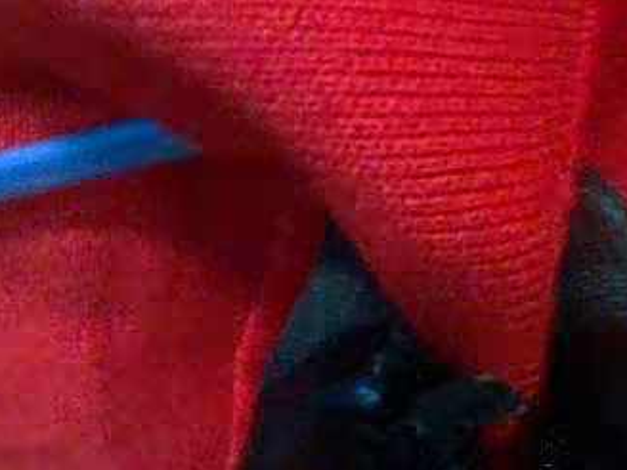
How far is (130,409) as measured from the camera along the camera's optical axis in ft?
0.361

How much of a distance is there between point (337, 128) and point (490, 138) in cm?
1.1

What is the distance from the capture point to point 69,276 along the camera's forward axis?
9.9 cm

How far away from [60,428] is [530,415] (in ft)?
0.237

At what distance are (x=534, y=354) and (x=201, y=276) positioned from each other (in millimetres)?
49

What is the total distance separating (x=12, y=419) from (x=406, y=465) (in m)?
0.072

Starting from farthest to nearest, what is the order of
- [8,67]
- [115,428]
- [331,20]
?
[115,428]
[8,67]
[331,20]

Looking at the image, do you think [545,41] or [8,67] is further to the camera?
[8,67]

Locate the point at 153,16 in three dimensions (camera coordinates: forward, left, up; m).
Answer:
(0.055, 0.011, 0.016)

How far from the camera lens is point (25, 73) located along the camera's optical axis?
0.085 meters

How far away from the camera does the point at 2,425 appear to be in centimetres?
11.3

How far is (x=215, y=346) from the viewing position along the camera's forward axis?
0.341 ft

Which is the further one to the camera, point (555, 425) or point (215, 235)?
point (215, 235)

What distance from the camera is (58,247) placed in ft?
0.318

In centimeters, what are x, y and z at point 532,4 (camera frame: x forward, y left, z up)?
(5.5, -1.6, 1.7)

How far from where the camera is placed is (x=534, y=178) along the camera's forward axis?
0.183 ft

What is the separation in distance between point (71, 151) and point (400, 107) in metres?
0.045

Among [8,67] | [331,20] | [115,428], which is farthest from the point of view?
[115,428]

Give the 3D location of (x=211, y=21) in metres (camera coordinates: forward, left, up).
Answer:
(0.054, 0.007, 0.015)

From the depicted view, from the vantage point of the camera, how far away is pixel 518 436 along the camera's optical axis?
6.3cm

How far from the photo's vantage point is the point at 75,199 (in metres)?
0.092

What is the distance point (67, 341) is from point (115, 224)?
19 millimetres
